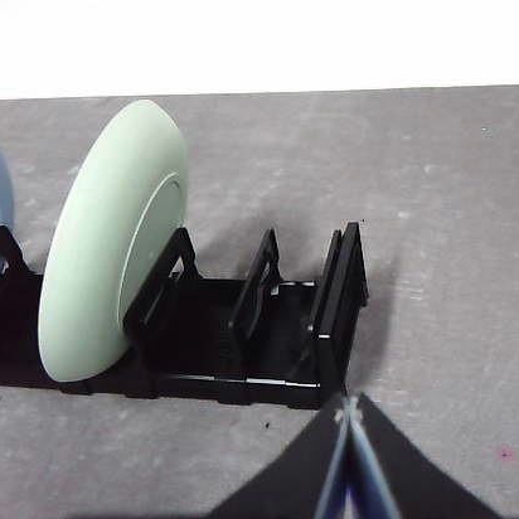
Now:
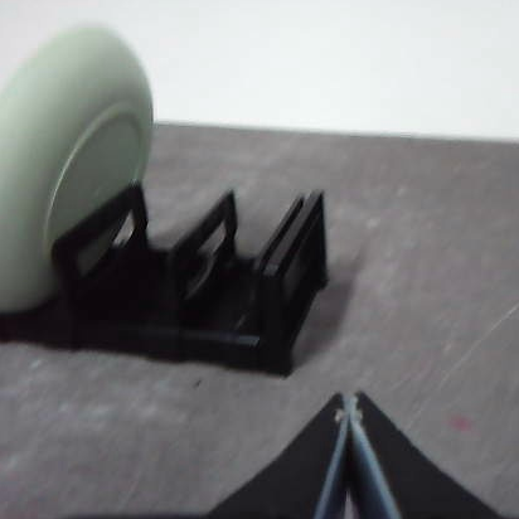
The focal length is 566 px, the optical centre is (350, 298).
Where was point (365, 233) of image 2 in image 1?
[397, 230]
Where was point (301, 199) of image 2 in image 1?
[339, 235]
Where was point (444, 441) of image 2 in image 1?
[490, 473]
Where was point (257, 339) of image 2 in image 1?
[317, 385]
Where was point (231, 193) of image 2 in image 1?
[269, 232]
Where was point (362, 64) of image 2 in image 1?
[374, 18]
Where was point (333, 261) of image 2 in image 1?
[369, 272]
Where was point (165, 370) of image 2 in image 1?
[236, 413]
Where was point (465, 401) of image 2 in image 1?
[507, 428]
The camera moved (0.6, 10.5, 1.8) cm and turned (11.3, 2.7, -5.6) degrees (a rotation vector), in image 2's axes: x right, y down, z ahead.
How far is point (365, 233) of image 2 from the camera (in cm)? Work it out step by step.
Match in image 1: (397, 230)
Lens distortion: small
Corrected for the turn = (397, 230) rotated by (-11.3, -2.7, 5.6) degrees = (371, 345)
Disparity in y = 345 - 233 = 112 px
Pixels from centre = 345 - 298 = 47 px
Depth = (focal length · move down - pixels from centre · move ahead) / disparity = (566 · 10.5 - 47 · 1.8) / 112 = (5943 - 84.6) / 112 = 5858.4 / 112 = 52.3 cm
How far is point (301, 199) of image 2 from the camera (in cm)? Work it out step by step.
Match in image 1: (339, 235)
Lens distortion: small
Corrected for the turn = (339, 235) rotated by (-11.3, -2.7, 5.6) degrees = (313, 345)
Disparity in y = 345 - 199 = 146 px
Pixels from centre = 345 - 298 = 47 px
Depth = (focal length · move down - pixels from centre · move ahead) / disparity = (566 · 10.5 - 47 · 1.8) / 146 = (5943 - 84.6) / 146 = 5858.4 / 146 = 40.1 cm
